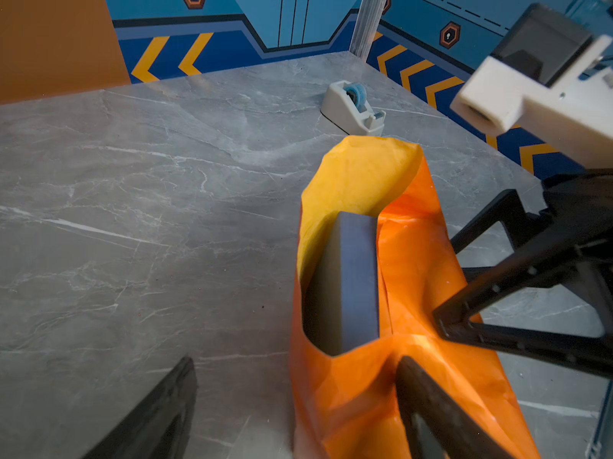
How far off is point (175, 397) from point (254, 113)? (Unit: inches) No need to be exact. 18 inches
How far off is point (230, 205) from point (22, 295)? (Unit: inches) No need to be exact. 8 inches
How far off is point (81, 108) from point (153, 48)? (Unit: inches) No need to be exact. 6 inches
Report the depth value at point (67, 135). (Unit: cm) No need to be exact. The camera is 33 centimetres from point (67, 135).
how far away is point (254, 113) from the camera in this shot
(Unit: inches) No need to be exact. The depth is 18 inches.
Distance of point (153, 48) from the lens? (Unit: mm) Roughly 436 millimetres from the viewpoint.
